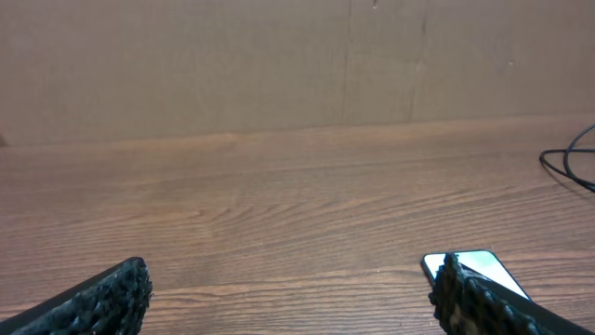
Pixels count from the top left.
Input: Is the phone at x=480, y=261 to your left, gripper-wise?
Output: No.
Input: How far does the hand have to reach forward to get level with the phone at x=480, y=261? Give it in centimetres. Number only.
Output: 15.7
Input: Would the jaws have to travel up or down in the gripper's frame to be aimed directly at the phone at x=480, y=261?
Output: down
